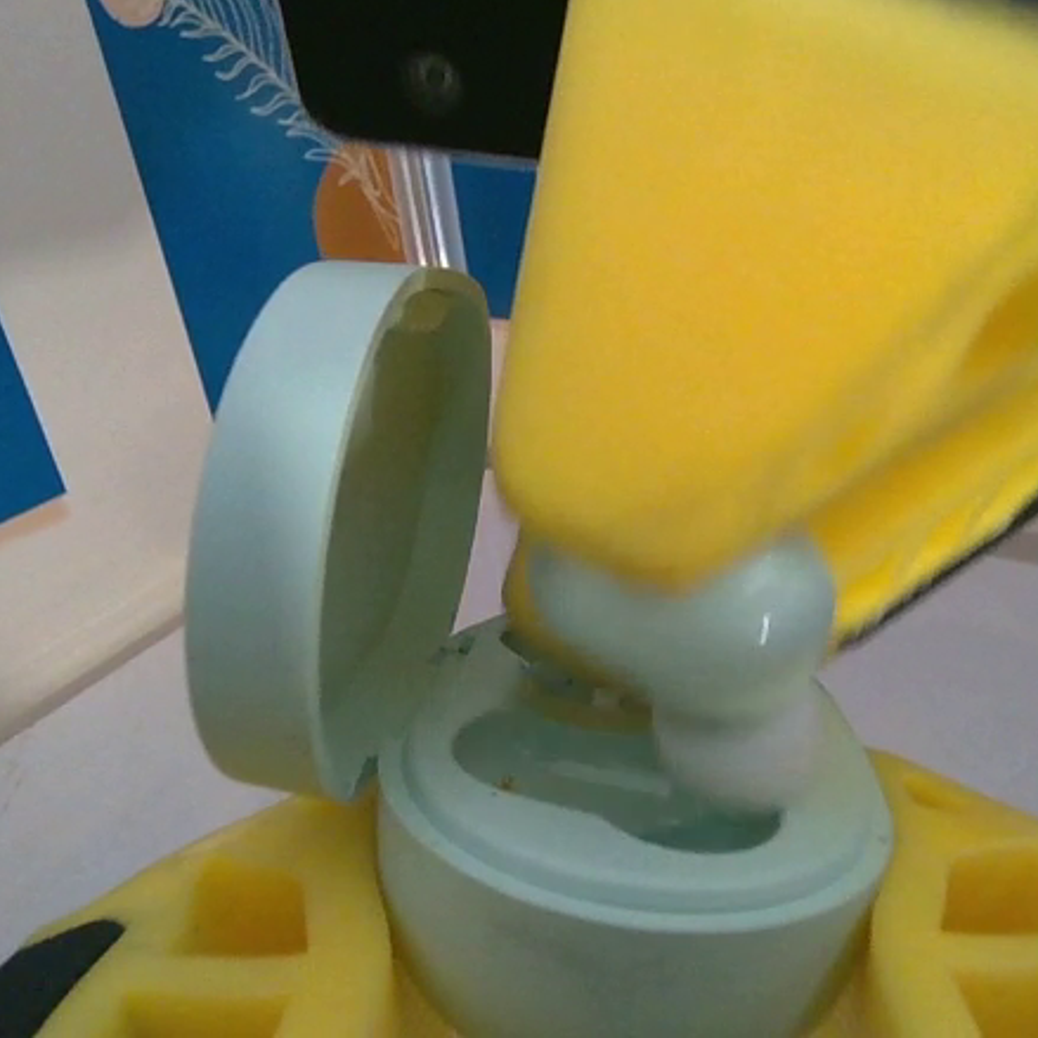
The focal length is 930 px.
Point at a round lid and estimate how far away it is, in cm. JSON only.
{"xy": [284, 578], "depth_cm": 5.4}
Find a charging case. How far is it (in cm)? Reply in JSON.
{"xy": [568, 897], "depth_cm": 5.5}
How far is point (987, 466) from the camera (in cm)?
7.4
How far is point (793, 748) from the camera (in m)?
0.06
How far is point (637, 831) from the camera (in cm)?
6.0
